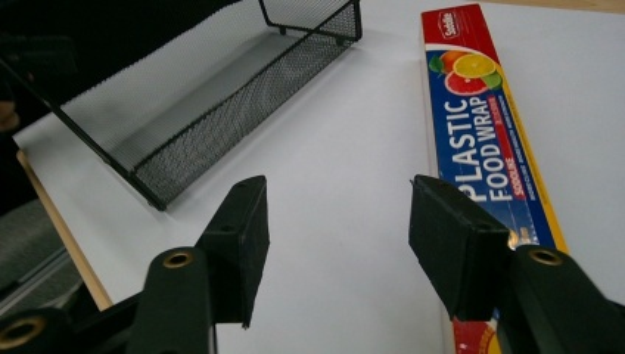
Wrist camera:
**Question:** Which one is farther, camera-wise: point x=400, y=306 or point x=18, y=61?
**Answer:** point x=18, y=61

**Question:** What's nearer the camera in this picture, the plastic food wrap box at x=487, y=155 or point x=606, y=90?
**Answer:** the plastic food wrap box at x=487, y=155

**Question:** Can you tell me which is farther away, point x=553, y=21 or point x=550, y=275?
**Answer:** point x=553, y=21

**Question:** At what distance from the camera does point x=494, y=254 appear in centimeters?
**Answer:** approximately 6.9 centimetres

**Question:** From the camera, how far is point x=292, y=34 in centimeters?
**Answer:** approximately 45.8 centimetres

